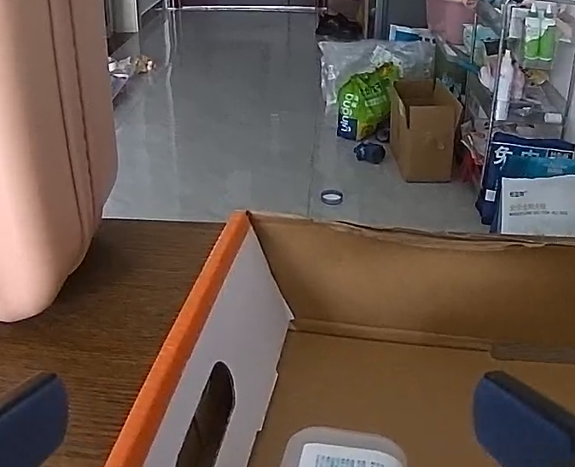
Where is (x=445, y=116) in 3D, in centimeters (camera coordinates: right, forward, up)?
(51.6, 201.4, 38.0)

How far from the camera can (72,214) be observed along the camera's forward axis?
0.320 m

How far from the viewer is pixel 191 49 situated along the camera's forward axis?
351.1 centimetres

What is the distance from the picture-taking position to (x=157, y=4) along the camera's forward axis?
430.3 centimetres

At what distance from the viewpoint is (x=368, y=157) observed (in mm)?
2256

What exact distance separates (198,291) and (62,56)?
0.137 meters

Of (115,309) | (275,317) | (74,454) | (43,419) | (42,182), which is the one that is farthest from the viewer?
(115,309)

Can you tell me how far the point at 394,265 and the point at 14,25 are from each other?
0.678ft

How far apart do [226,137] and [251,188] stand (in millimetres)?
441

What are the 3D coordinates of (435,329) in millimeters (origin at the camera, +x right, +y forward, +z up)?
(77, 322, -50)

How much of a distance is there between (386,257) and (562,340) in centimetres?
10.8

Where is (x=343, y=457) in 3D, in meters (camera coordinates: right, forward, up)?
(0.017, 0.187, -0.069)

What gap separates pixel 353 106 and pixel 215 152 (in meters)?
0.546

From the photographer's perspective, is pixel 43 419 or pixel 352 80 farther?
pixel 352 80

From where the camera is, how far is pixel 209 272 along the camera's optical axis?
26.1 centimetres

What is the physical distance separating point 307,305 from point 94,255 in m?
0.150

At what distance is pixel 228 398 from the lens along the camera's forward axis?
9.85 inches

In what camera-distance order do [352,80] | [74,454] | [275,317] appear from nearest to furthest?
[74,454] → [275,317] → [352,80]

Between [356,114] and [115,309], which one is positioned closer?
[115,309]

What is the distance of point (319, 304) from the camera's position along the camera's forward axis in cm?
32.6

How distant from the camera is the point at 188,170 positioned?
2.251 m

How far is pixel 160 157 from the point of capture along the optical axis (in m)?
2.341
